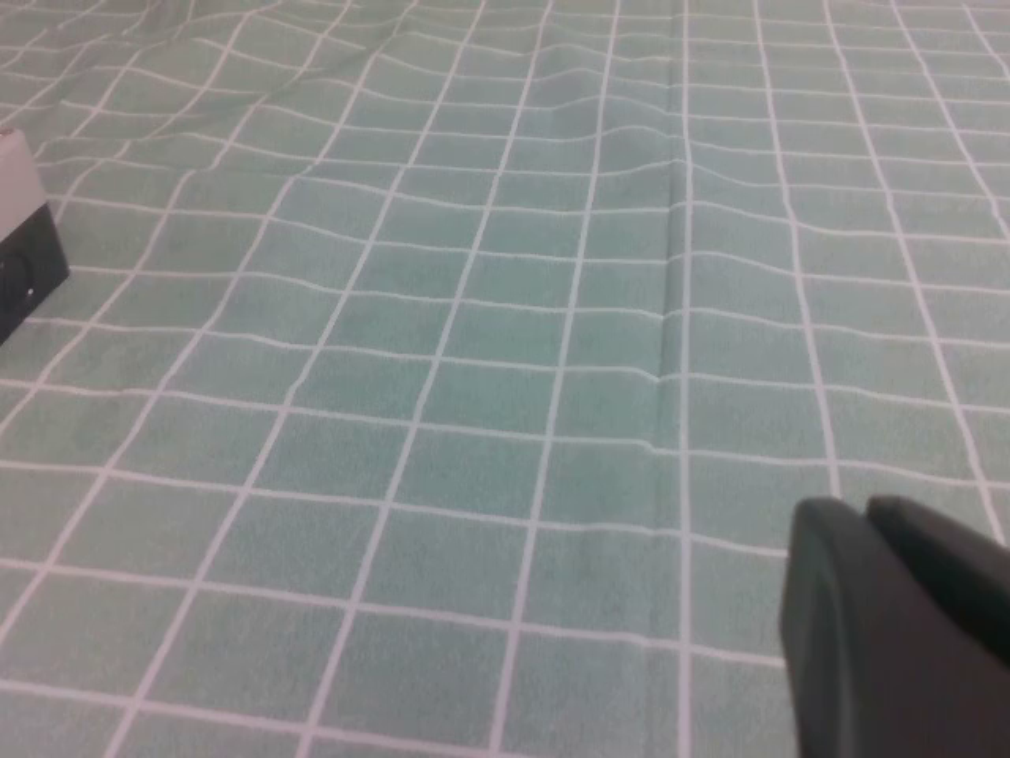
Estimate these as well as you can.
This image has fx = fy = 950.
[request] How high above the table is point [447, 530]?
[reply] 0.0 cm
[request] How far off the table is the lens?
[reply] 22.4 cm
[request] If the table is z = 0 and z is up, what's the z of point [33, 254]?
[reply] 1.8 cm
